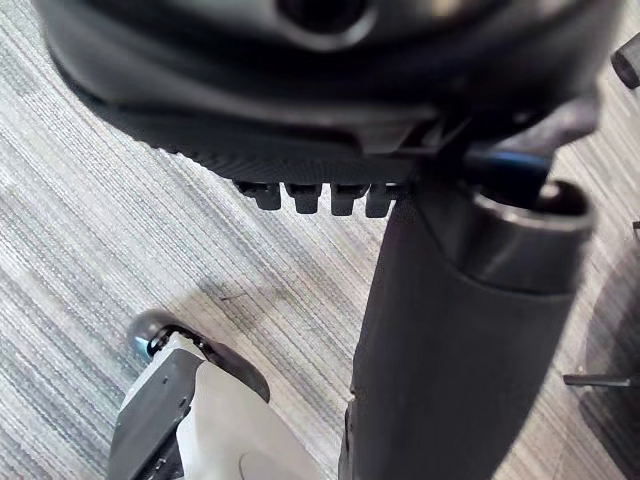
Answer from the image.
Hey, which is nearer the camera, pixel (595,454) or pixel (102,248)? Pixel (102,248)
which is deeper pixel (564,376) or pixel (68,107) Pixel (564,376)
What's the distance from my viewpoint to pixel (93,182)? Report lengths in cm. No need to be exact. 40cm
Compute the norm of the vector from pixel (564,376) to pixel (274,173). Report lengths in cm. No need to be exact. 78cm
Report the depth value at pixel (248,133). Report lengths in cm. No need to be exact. 4cm
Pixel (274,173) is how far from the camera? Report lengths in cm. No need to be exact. 6cm
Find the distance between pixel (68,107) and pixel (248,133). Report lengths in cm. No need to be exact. 53cm
